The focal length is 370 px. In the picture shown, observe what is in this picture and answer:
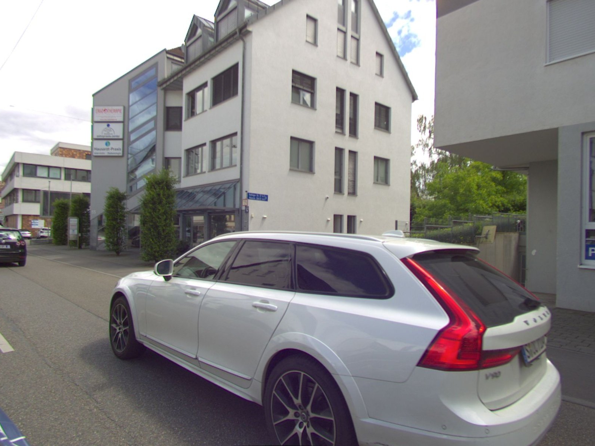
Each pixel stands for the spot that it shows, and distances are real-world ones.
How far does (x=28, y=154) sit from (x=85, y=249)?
123ft

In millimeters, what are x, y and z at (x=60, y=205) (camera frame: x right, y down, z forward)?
(-20461, -1499, 31249)

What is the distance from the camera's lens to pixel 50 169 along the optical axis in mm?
54592

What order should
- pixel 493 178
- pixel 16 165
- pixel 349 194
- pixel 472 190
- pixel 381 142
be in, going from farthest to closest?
pixel 16 165, pixel 493 178, pixel 472 190, pixel 381 142, pixel 349 194

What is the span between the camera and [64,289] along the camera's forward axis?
9.21 metres

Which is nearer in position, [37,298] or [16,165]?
[37,298]

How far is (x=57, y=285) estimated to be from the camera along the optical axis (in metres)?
9.76

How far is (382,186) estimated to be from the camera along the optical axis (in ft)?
75.2

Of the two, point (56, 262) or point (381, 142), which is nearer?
point (56, 262)

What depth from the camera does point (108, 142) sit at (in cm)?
2335

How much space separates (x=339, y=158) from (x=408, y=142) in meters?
6.54

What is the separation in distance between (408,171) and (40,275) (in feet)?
69.3

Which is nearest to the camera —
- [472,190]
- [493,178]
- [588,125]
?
[588,125]

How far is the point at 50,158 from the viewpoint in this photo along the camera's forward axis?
177ft

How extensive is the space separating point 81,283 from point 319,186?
1202 cm

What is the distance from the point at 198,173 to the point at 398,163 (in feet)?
41.1

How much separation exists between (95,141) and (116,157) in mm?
1844

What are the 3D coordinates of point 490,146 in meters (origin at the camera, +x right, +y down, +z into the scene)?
(5.01, -1.93, 9.84)

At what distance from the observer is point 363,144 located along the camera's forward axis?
21.8 metres

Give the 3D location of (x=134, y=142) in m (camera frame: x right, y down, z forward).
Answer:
(-10.50, -5.04, 23.44)

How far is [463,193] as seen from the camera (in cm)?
2954

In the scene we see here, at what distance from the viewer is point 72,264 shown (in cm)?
1662

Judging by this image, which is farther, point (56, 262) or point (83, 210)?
point (83, 210)
